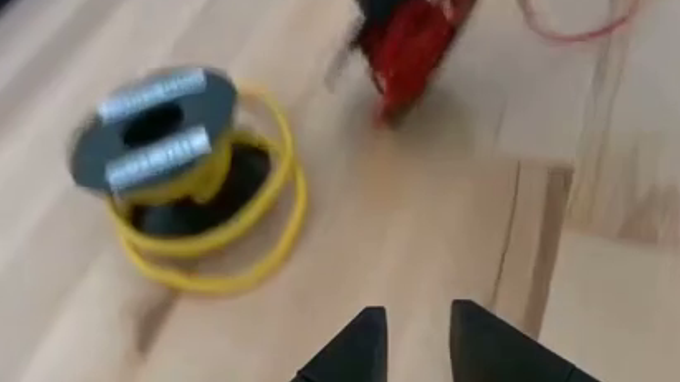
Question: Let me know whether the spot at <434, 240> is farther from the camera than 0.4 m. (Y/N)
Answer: N

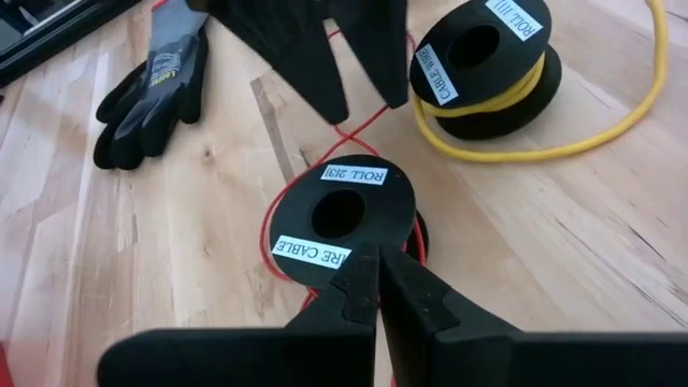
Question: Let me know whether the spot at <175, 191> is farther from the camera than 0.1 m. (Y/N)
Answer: Y

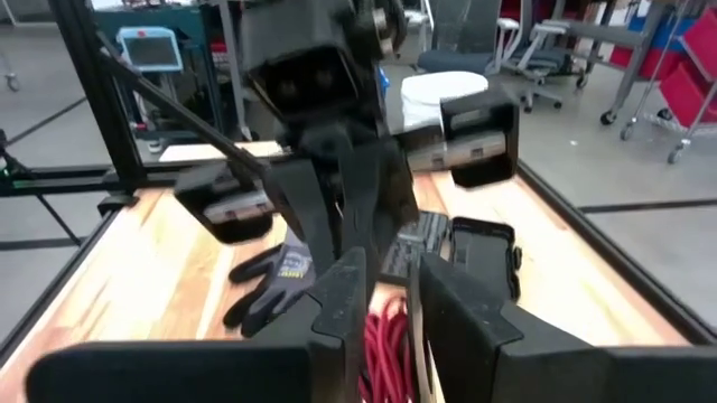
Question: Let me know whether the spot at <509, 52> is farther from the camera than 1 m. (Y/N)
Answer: Y

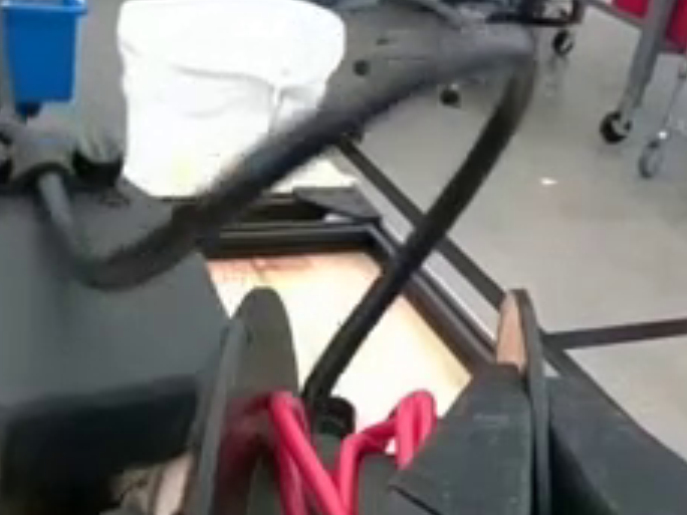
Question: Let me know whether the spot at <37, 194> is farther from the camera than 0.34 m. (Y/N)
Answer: N

